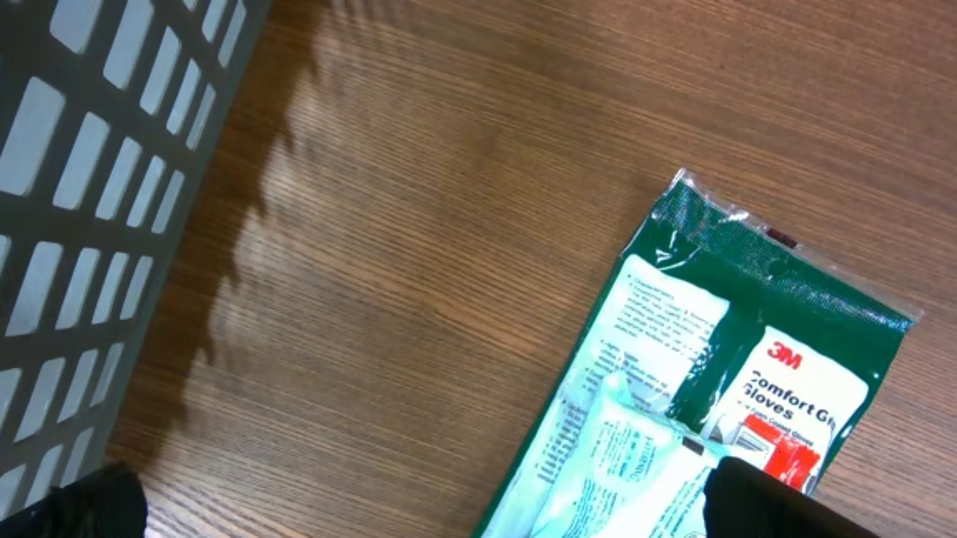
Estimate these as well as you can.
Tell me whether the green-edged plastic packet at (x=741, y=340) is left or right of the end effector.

right

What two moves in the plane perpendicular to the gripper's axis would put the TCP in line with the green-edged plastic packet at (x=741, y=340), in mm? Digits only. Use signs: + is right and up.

149, -56

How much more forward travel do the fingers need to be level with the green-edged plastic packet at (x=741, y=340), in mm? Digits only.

149

